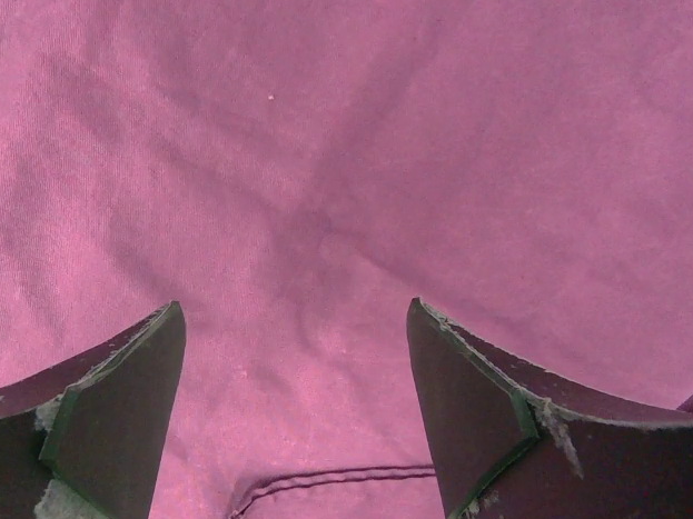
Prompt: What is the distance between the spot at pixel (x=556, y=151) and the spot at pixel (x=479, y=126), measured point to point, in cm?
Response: approximately 4.0 centimeters

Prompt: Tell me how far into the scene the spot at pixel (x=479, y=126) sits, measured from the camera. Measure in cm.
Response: approximately 21.8 centimeters

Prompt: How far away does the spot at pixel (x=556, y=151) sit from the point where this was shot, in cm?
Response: approximately 23.0 centimeters

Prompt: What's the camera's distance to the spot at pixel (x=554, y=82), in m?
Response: approximately 0.222 meters

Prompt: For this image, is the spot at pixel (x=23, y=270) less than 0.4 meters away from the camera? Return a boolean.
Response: true

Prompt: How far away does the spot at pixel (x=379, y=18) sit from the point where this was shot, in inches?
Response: approximately 7.8 inches

